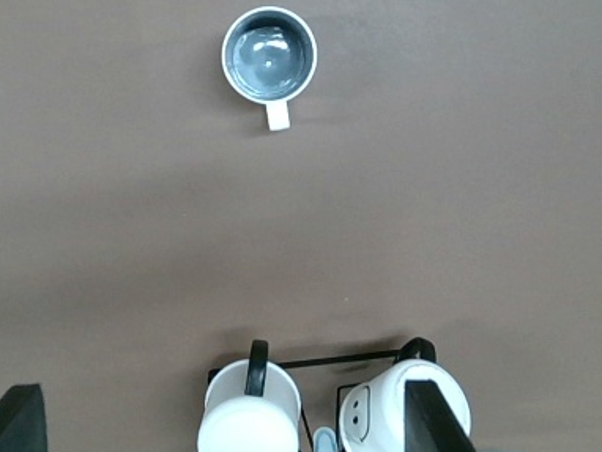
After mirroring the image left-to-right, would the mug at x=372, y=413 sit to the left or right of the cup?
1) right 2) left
2
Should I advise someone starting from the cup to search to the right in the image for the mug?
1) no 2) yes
2
